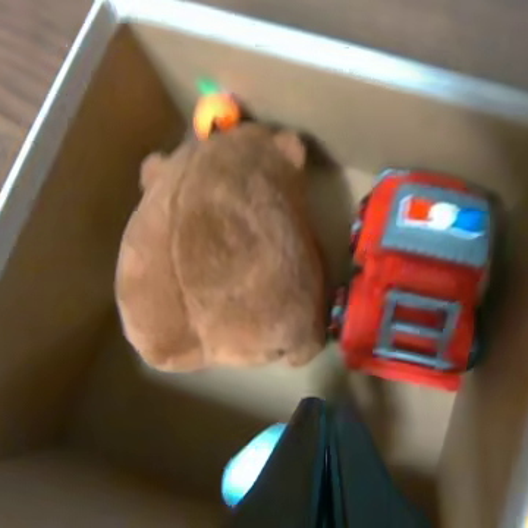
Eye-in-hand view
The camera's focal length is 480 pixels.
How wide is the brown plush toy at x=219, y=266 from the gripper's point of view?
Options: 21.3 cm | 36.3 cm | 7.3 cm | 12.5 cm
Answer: 7.3 cm
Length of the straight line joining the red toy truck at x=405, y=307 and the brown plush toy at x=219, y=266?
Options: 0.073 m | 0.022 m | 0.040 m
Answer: 0.073 m
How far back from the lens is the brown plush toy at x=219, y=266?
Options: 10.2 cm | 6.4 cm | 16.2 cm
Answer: 16.2 cm
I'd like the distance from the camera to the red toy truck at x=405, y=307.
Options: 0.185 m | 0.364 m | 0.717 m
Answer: 0.185 m
